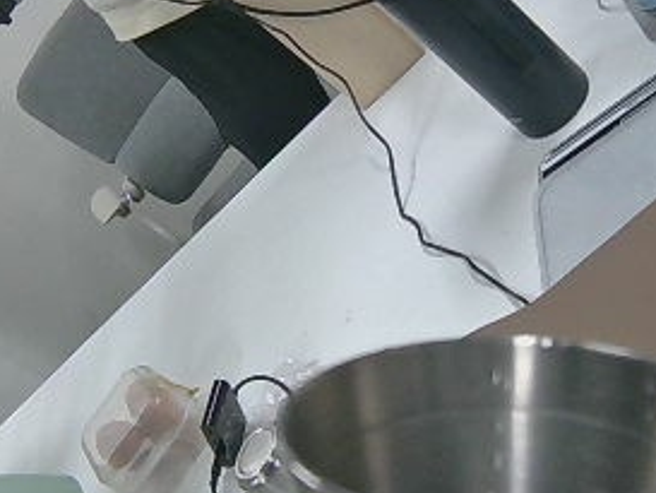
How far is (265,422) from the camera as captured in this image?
949mm

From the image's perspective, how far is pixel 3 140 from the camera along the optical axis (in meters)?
2.562

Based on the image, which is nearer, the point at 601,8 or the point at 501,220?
the point at 501,220

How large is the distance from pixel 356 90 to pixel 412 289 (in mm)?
334

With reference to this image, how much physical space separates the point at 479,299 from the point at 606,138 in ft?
0.511

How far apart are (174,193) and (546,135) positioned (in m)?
1.539

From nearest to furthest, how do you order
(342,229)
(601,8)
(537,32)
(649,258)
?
(649,258), (537,32), (601,8), (342,229)

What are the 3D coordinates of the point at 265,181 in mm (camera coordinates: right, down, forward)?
(-71, -74, 1283)

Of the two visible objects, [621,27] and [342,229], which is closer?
[621,27]

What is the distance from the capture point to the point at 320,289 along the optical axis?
1.026 meters

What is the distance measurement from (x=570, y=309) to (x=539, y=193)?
225 millimetres

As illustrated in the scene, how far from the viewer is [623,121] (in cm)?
76.0

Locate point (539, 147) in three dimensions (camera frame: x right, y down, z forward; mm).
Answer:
(168, -78, 880)

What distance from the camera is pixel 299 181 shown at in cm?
121.0

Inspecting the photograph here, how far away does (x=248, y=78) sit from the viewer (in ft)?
5.763

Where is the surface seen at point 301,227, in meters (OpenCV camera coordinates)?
(-0.026, -0.020, 1.134)

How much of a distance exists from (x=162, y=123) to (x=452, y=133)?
1.377 m

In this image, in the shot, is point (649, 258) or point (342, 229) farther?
point (342, 229)

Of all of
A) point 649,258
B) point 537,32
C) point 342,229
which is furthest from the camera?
point 342,229

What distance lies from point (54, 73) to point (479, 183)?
1.518 meters

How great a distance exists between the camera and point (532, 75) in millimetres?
841

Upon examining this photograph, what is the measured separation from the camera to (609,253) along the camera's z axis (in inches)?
22.23

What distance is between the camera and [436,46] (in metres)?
0.840
